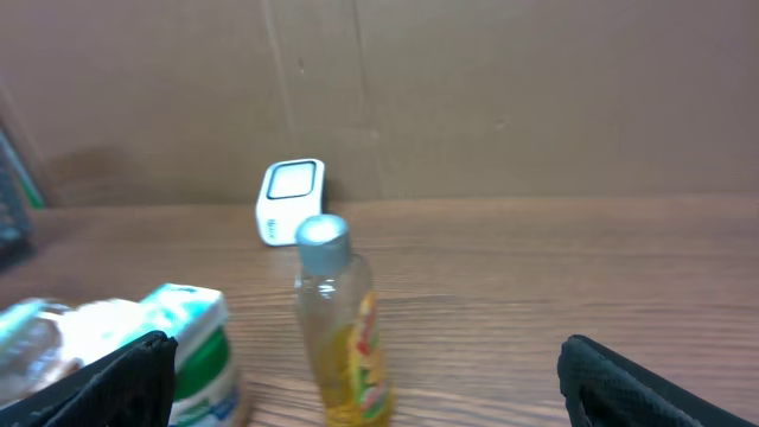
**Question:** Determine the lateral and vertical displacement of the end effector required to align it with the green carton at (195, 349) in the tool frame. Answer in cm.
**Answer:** 11.8 centimeters to the left; 11.4 centimeters down

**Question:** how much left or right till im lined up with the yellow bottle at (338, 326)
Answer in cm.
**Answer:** 2.2 centimeters to the left

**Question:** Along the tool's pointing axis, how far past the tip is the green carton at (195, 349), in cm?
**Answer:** around 11.6 centimeters

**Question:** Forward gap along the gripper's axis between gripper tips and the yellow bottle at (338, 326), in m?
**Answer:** around 0.104 meters

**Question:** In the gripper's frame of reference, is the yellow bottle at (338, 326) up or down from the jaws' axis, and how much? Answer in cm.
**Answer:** 8.3 centimeters down

